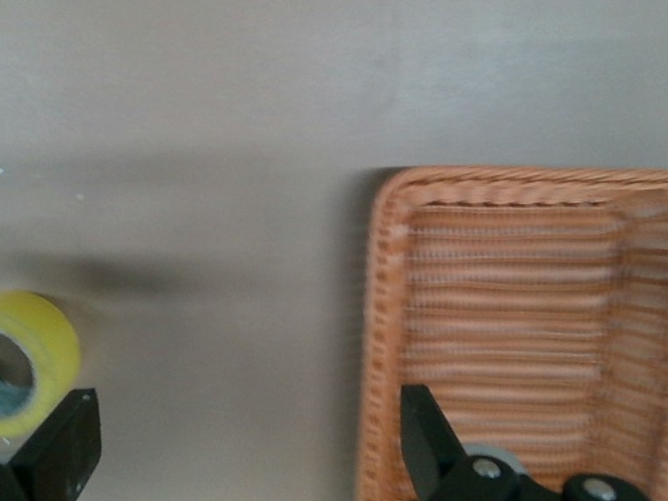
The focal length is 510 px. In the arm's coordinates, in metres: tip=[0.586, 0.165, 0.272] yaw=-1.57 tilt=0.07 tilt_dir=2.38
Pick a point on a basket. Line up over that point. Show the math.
Basket: at (536, 293)
Going straight down, the gripper lands at: (282, 230)
Error right in the image ≈ 0.210 m
Error up in the image ≈ -0.054 m
Image right, in the arm's axes = (cos(yaw), sin(yaw)) = (cos(-1.57), sin(-1.57)) = (0.001, -1.000)
Image up, in the arm's axes = (-sin(yaw), cos(yaw)) = (1.000, 0.001)
Move = error right × image right + error up × image up = 0.210 × (0.001, -1.000) + (-0.054) × (1.000, 0.001) = (-0.054, -0.210) m
Goal = tip + move = (0.586, 0.165) + (-0.054, -0.210) = (0.532, -0.045) m
Distance to move = √((-0.054)² + (-0.210)²) = 0.217 m
Lined up to begin with (within 0.02 m)? 0.217 ≥ 0.02, so no
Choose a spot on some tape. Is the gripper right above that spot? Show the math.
Tape: at (17, 320)
Going straight down, the gripper lands at: (282, 230)
Error right in the image ≈ -0.203 m
Error up in the image ≈ -0.062 m
Image right, in the arm's axes = (cos(yaw), sin(yaw)) = (cos(-1.57), sin(-1.57)) = (0.001, -1.000)
Image up, in the arm's axes = (-sin(yaw), cos(yaw)) = (1.000, 0.001)
Move = error right × image right + error up × image up = -0.203 × (0.001, -1.000) + (-0.062) × (1.000, 0.001) = (-0.062, 0.203) m
Goal = tip + move = (0.586, 0.165) + (-0.062, 0.203) = (0.524, 0.368) m
Distance to move = √((-0.062)² + 0.203²) = 0.212 m
Lined up (within 0.02 m)? 0.212 ≥ 0.02, so no
